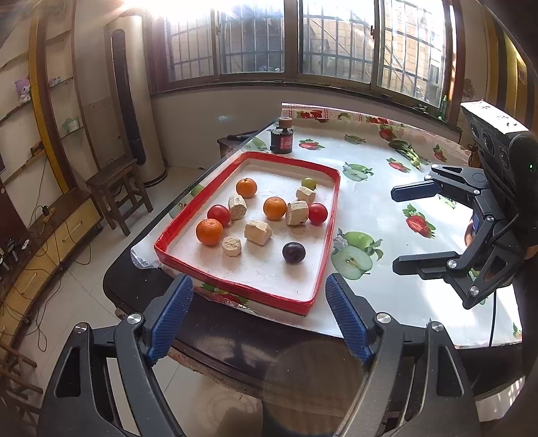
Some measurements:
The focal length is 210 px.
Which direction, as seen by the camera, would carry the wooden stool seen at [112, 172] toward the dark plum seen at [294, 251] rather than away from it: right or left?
right
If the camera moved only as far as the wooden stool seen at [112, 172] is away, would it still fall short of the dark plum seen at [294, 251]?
no
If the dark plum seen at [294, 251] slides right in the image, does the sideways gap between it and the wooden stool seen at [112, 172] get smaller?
no
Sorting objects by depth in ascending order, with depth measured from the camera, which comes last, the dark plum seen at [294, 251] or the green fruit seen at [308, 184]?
the green fruit
